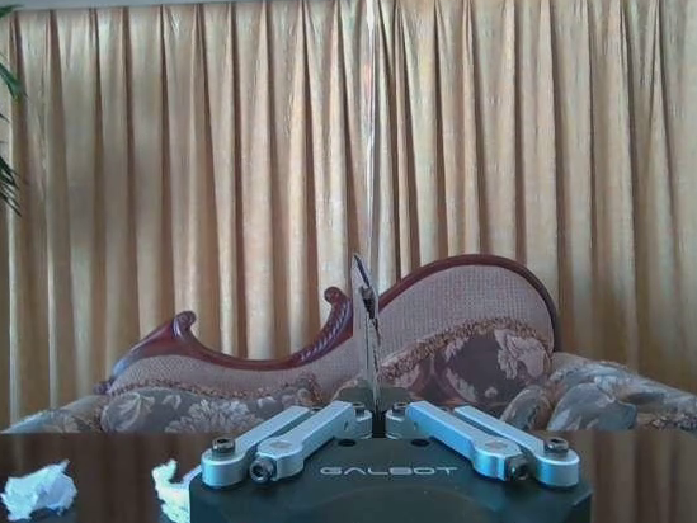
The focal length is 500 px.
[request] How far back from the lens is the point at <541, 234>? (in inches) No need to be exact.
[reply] The depth is 92 in.
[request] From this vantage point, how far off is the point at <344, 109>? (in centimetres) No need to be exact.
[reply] Roughly 238 cm.
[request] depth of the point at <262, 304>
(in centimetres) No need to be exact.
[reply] The camera is 235 cm from the point at <262, 304>.
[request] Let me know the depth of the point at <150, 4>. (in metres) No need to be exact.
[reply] Estimated at 2.43 m.
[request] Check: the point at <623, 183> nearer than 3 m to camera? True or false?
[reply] True
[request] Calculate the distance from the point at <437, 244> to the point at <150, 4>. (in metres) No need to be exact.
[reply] About 1.80 m, straight-line.
